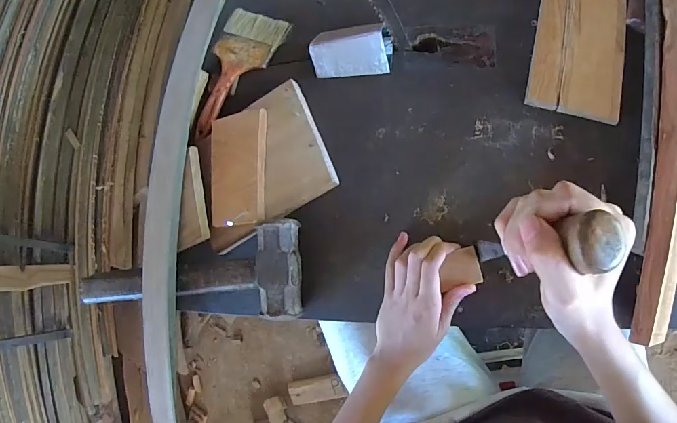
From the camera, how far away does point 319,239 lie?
1.576 feet

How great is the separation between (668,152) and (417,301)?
30.4 cm

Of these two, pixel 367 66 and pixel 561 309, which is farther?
pixel 367 66

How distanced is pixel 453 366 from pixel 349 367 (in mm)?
126

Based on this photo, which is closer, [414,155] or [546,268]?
[546,268]

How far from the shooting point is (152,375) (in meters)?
0.458

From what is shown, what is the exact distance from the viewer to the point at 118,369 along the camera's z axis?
1408mm

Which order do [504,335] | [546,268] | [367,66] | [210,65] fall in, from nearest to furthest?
[546,268]
[367,66]
[210,65]
[504,335]

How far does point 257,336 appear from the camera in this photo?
1.301 meters

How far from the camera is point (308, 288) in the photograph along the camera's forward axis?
0.478m

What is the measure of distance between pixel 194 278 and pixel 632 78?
1.817ft

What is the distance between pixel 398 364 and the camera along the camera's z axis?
40.0 centimetres

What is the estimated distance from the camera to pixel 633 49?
36.6 centimetres

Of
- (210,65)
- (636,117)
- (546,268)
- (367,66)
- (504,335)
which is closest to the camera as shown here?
(546,268)

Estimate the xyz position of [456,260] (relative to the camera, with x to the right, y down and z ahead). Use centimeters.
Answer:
(11.5, 4.8, 39.3)

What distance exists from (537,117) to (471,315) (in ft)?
1.419

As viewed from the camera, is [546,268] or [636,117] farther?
[636,117]

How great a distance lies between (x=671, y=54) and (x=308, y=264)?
0.483 m

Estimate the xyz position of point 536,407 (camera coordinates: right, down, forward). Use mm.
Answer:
(206, 209, 371)

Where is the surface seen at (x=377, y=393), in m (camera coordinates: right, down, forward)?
(0.035, 0.186, 0.399)

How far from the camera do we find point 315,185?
470mm

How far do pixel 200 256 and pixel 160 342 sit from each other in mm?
115

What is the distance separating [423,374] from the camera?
44.2 cm
